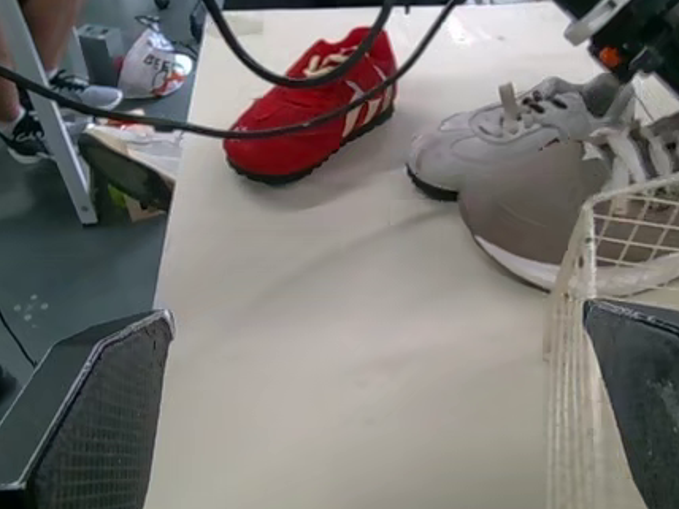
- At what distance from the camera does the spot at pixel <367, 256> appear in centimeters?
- About 40.6 centimetres from the camera.
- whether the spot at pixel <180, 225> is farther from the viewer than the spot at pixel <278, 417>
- Yes.
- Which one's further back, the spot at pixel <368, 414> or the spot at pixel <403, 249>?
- The spot at pixel <403, 249> is further away.
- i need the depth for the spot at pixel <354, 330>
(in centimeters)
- It's roughly 36.3 centimetres from the lens.
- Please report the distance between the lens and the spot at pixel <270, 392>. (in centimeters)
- Estimated at 33.2 centimetres.
